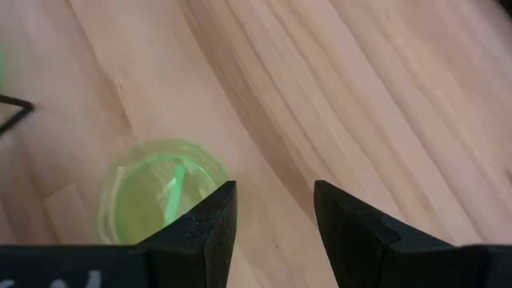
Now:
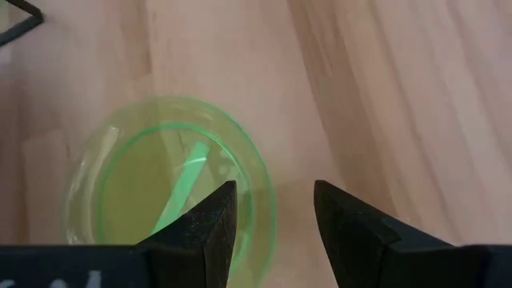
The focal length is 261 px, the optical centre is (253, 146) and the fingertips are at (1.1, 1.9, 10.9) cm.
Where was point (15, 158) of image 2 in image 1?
[42, 213]
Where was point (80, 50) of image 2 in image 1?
[71, 123]
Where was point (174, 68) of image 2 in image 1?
[146, 120]
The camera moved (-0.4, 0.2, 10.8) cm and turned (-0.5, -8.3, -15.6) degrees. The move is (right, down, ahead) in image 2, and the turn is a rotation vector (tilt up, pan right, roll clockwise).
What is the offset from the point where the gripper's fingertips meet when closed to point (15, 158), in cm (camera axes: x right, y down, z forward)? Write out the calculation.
In image 1: (42, 213)
Lens distortion: small
Without the rotation = (42, 213) rotated by (0.5, 8.3, 15.6) degrees = (90, 156)
Shift in x = 90 − 15 = 75 px
Pixels from centre = 90 − 253 = -163 px
Depth = (focal length × move right − pixels from centre × move ahead) / shift = (261 × (-0.4) − (-163) × 10.8) / 75 = (-104.4 − (-1760.4)) / 75 = 1656 / 75 = 22.1 cm
Right of the camera ≈ -20.4 cm
Down from the camera ≈ 1.0 cm
Offset = (right, down, depth) − fingertips = (-20.4, 1.0, 22.1) − (1.1, 1.9, 10.9) = (-21.5, -0.9, 11.2) cm
If I closed now, would that point be between the fingertips? no
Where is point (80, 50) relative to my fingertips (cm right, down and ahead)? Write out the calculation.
In image 1: (71, 123)
Lens distortion: small
Without the rotation = (71, 123) rotated by (0.5, 8.3, 15.6) degrees = (133, 83)
Shift in x = 133 − 80 = 53 px
Pixels from centre = 133 − 253 = -120 px
Depth = (focal length × move right − pixels from centre × move ahead) / shift = (261 × (-0.4) − (-120) × 10.8) / 53 = (-104.4 − (-1296)) / 53 = 1191.6 / 53 = 22.5 cm
Right of the camera ≈ -15.1 cm
Down from the camera ≈ -8.4 cm
Offset = (right, down, depth) − fingertips = (-15.1, -8.4, 22.5) − (1.1, 1.9, 10.9) = (-16.2, -10.3, 11.6) cm
If I closed now, would that point be between the fingertips? no
